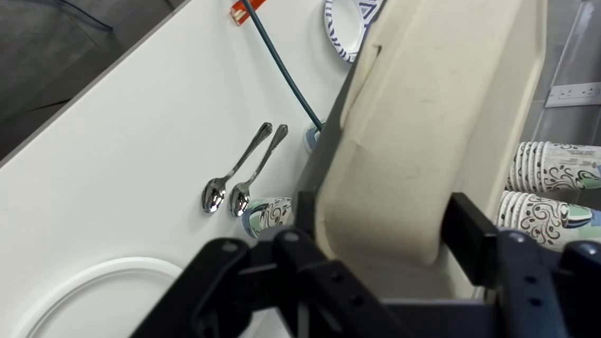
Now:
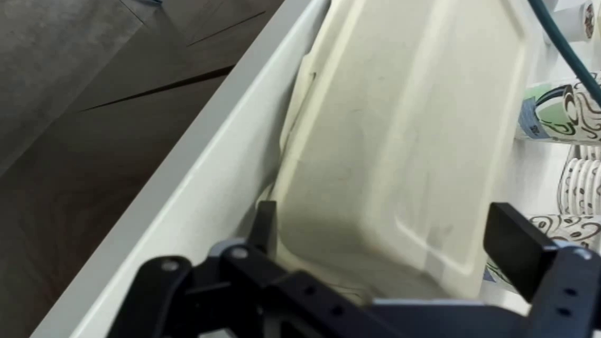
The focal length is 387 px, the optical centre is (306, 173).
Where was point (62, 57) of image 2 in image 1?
[21, 67]
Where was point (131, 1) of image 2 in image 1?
[87, 26]
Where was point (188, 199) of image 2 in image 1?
[26, 158]
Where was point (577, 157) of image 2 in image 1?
hidden
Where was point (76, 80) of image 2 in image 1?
[31, 86]
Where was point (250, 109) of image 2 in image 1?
[69, 118]
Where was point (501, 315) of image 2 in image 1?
on the gripper
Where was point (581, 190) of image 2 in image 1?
hidden
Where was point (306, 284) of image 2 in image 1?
on the gripper
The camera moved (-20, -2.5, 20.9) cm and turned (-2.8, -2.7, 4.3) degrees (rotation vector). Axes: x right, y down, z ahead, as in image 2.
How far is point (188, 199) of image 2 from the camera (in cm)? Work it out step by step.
Same point in image 1: (26, 158)
Lens distortion: small
Without the rotation = (26, 158) rotated by (2.8, 2.7, -4.3) degrees = (51, 160)
Disparity in x = 51 - 188 = -137 px
Pixels from centre = 51 - 306 = -255 px
Depth = (focal length · move right - pixels from centre · move ahead) / disparity = (387 · (-20) - (-255) · 20.9) / (-137) = (-7740 - (-5329.5)) / (-137) = -2410.5 / (-137) = 17.6 cm
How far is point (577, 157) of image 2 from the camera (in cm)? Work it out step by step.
Same point in image 1: hidden, so can't triangulate
Estimated depth ≈ 59.9 cm
